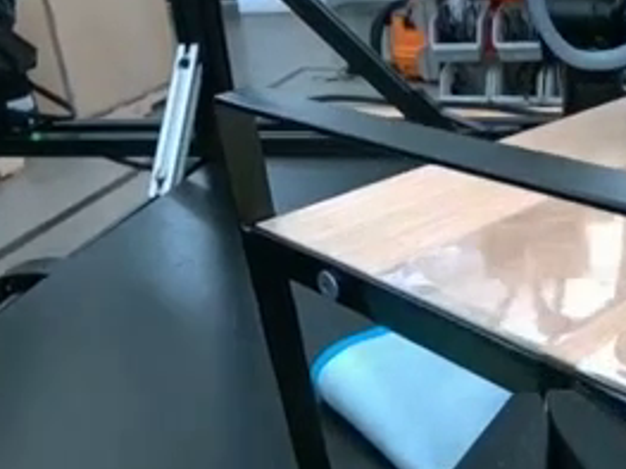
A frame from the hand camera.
Work out how far the spot at (505, 163) is from the camera's viewpoint. (Unit: centimetres)
Answer:
12.3 centimeters
Distance of the spot at (53, 122) relative to the spot at (505, 163)? (Unit: centimetres)
Answer:
81.9 centimeters
Find the depth of the spot at (470, 34). (Unit: centimetres)
Answer:
223.0 centimeters
Is the spot at (53, 122) nearer the camera than the spot at (60, 417) is? Answer yes or no.
Answer:
No
If I drew a straight line from the spot at (60, 417) to the spot at (470, 34), how long would it be? (Unit: centimetres)
Answer:
203.5 centimeters
